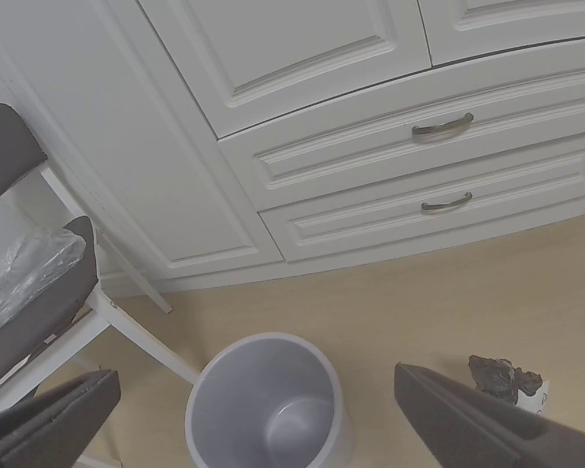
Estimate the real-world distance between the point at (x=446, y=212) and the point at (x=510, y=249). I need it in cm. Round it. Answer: ~20 centimetres
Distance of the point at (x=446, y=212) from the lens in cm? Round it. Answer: ~63 centimetres
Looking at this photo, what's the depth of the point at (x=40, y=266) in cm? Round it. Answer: ~37 centimetres
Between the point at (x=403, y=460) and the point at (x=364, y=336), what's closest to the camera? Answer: the point at (x=403, y=460)
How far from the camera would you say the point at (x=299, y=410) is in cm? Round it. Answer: ~56 centimetres
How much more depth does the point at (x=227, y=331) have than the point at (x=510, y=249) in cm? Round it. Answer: ~13 centimetres
